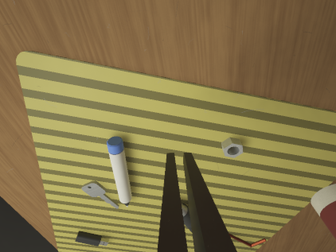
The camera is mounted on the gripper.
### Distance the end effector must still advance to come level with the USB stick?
6.2 cm.

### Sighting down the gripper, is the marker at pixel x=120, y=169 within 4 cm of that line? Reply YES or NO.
NO.

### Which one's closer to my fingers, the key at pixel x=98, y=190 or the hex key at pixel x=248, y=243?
The key.

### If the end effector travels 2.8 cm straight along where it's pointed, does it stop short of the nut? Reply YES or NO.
YES.

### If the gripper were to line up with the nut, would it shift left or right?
Right.

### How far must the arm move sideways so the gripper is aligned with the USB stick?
10.9 cm left.

